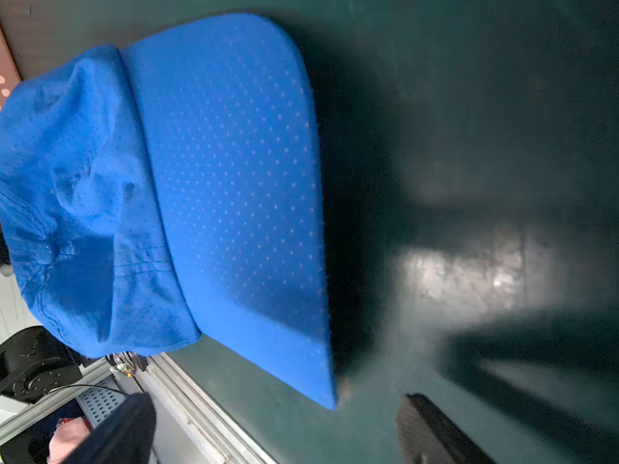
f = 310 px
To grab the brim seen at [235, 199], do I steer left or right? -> left
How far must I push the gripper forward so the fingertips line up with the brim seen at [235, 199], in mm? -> 49 mm
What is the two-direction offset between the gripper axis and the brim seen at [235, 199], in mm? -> 15 mm left / 47 mm up
